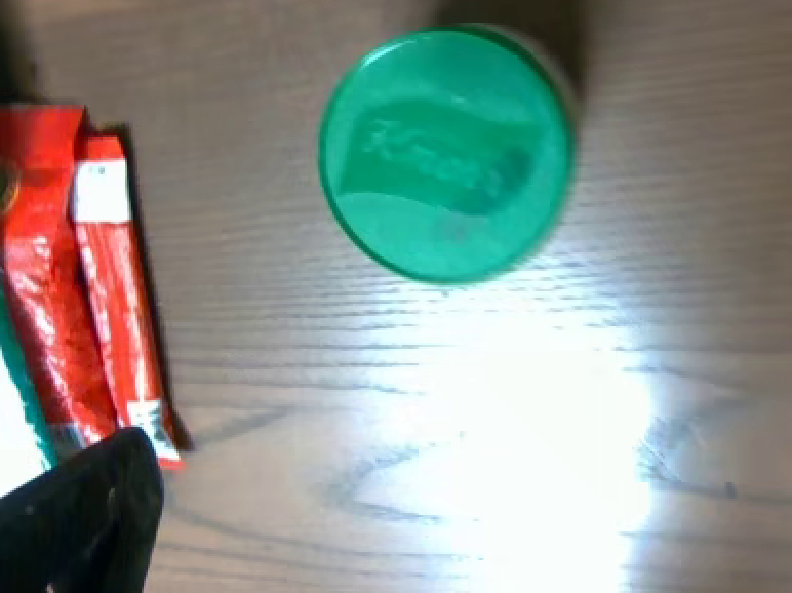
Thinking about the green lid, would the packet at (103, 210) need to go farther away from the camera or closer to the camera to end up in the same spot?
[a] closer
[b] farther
a
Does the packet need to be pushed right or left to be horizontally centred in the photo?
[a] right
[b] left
a
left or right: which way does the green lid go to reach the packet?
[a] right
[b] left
b
